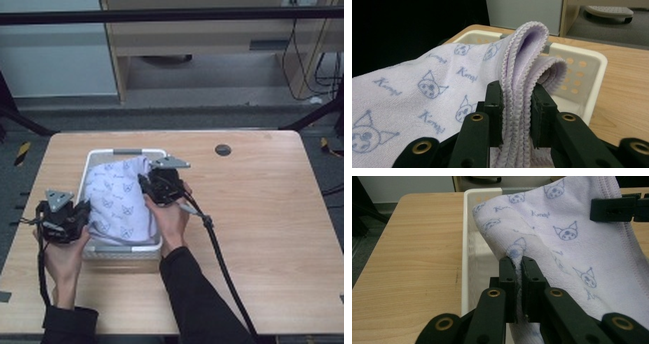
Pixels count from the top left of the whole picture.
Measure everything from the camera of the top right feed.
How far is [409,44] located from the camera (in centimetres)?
96.2

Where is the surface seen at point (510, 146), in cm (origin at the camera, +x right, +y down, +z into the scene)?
(0.6, 3.6, 8.7)

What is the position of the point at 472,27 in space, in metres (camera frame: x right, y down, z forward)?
(-0.083, -0.175, 0.467)

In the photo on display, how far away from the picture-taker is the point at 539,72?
3.61 inches

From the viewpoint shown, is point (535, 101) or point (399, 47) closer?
point (535, 101)

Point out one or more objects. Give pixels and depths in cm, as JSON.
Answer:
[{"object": "basket", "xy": [579, 70], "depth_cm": 18.8}]

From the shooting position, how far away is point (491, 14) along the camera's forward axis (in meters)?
1.492

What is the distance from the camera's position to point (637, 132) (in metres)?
0.181

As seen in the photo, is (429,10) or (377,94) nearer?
(377,94)

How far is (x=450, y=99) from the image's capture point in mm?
134

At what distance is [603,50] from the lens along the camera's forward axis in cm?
29.5

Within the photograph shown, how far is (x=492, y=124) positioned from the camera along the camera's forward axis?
0.248 ft

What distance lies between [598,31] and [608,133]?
1489 millimetres

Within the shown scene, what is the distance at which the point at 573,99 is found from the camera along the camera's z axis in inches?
8.62

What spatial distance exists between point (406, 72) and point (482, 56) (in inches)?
2.75

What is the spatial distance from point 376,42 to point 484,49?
958mm

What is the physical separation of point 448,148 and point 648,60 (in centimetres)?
34.6

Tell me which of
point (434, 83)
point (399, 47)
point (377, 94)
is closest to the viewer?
point (377, 94)
